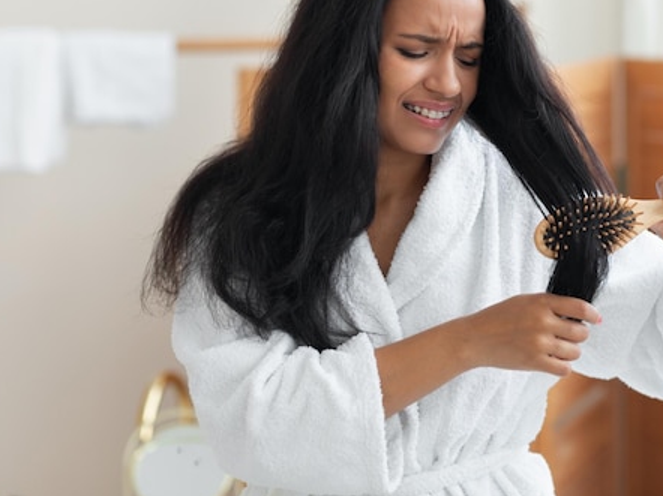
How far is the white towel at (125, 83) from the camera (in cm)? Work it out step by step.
Endpoints: (66, 77), (176, 77)
True size: about 18.6 cm
Size in the image = 176 - 66 = 110 px
Focal length: about 1400 px
Depth = focal length * true size / size in the image = 1400 * 18.6 / 110 = 236.7 cm
